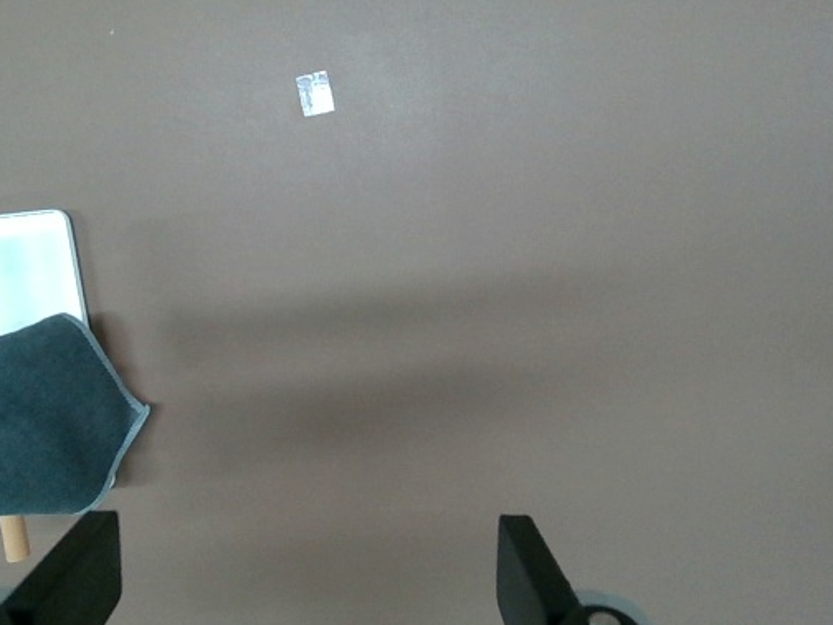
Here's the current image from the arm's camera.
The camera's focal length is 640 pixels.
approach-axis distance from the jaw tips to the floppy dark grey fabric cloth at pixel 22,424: 26cm
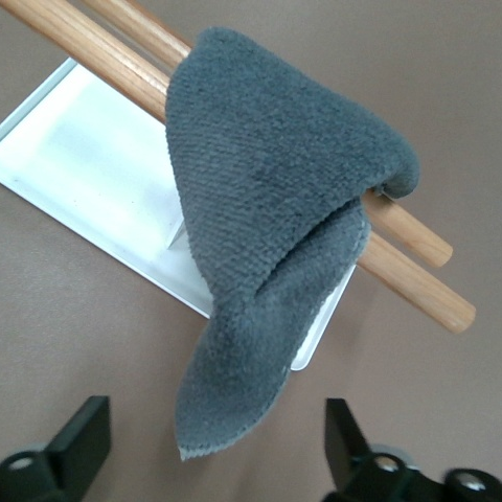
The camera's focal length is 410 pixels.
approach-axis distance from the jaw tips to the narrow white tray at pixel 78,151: 10cm
